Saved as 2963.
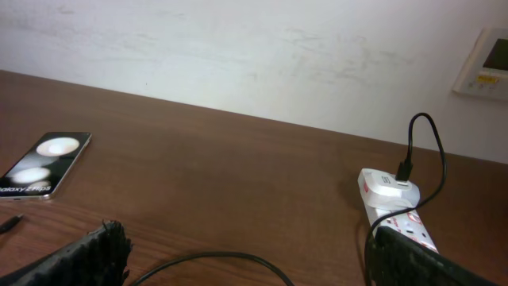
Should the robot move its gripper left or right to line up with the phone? left
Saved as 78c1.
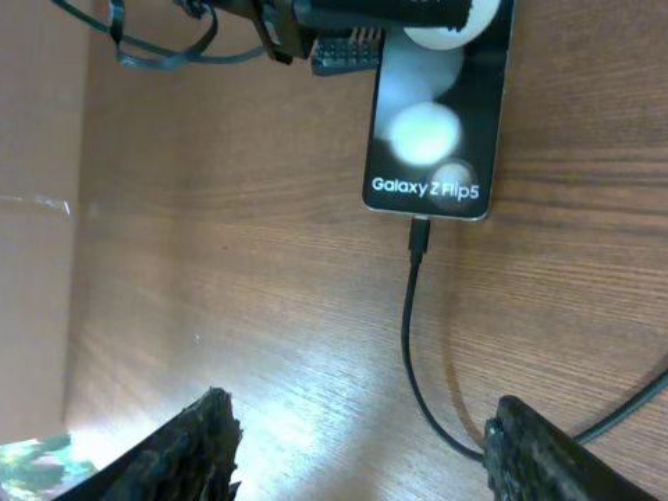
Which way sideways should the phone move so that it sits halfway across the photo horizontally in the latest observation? left
